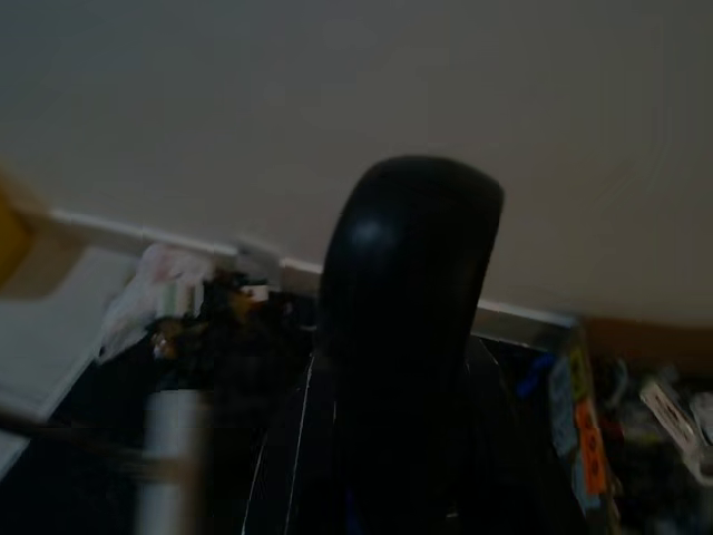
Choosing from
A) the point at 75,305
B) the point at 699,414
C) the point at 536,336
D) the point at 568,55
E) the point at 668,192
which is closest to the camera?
the point at 568,55

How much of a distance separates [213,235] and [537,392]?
0.565m

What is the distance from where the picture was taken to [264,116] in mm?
524

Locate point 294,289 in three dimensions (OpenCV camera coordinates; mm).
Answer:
(-102, 47, 783)

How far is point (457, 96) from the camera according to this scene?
0.439m

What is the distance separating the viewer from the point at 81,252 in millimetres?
889

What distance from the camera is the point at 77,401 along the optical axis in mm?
700

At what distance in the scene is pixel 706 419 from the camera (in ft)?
1.797

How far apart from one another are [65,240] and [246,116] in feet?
1.937

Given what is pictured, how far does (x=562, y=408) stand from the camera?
0.602 metres

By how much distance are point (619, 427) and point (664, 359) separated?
133mm

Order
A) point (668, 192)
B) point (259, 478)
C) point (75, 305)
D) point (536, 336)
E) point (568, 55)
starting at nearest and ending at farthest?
1. point (259, 478)
2. point (568, 55)
3. point (668, 192)
4. point (536, 336)
5. point (75, 305)

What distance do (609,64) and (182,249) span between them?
0.676 m

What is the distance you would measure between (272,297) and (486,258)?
712 mm

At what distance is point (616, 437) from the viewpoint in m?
0.542

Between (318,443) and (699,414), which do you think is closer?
(318,443)

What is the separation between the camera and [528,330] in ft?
2.248

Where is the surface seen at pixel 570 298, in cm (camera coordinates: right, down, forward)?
(29.6, 5.0, 61.8)

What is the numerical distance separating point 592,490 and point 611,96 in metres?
0.402

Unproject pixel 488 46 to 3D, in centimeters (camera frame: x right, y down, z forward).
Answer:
(11.7, -18.7, 39.4)

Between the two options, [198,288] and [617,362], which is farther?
[198,288]

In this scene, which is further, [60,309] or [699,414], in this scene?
[60,309]

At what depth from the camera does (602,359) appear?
2.022ft
